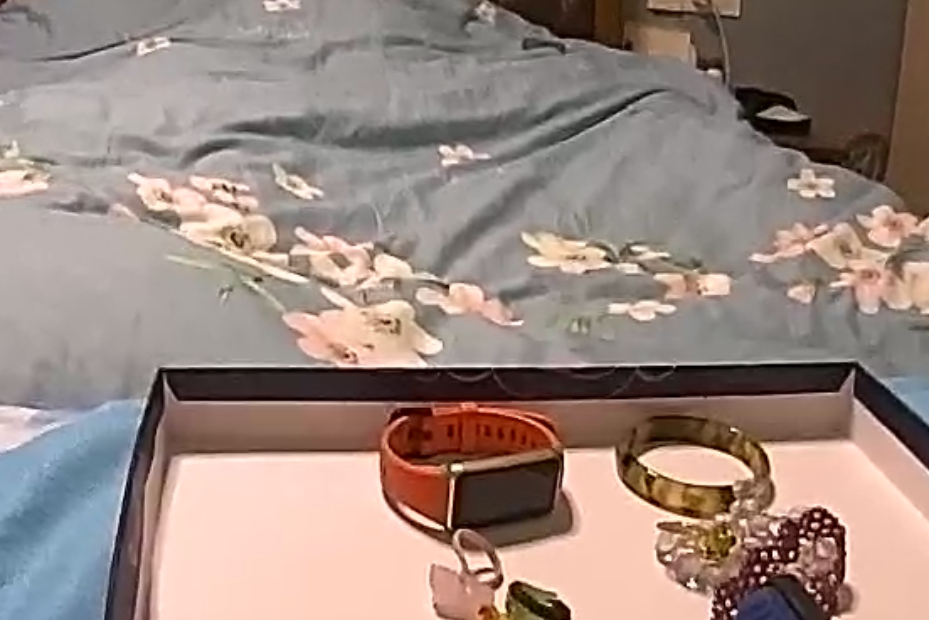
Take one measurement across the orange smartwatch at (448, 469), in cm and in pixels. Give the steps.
Physical size ≈ 6.3 cm
Edge pixels: (379, 469), (562, 469)
Size in pixels = 562 - 379 = 183 px
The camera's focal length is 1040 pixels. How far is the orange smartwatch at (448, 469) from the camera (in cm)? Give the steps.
Distance from the camera = focal length · physical size / size in pixels = 1040 · 6.3 / 183 = 35.8 cm
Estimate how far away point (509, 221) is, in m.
1.067
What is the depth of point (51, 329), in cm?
59.2
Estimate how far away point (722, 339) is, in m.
0.756
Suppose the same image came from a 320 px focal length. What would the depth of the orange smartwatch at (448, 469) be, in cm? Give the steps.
Distance from the camera = focal length · physical size / size in pixels = 320 · 6.3 / 183 = 11.0 cm
